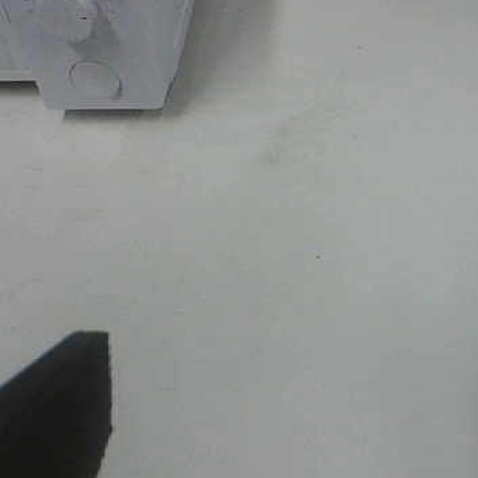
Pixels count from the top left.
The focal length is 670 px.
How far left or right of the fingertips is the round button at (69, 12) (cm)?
Left 14.6 cm.
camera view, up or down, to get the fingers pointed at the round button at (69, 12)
Up.
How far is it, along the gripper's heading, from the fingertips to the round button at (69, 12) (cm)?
36.3 cm.
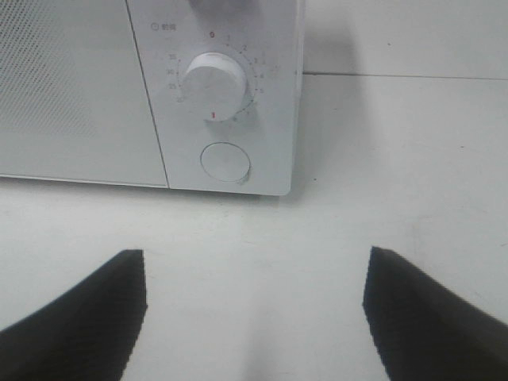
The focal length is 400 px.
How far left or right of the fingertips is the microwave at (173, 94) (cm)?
Left 4.8 cm.
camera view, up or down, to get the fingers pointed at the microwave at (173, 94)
Up.
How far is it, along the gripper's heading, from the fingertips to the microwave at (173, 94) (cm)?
15.3 cm.
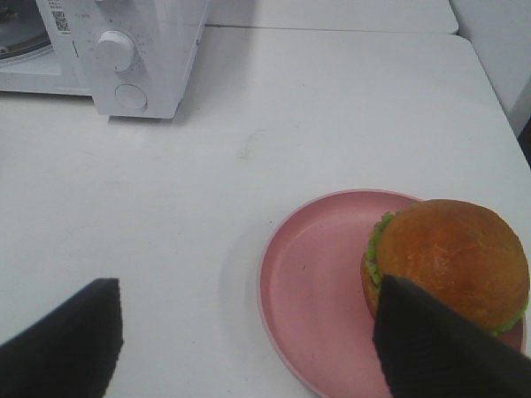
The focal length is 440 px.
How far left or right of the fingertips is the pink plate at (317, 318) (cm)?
Right 6.1 cm.
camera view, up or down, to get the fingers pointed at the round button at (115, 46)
Up.
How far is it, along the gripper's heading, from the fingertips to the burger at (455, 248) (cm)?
15.5 cm.
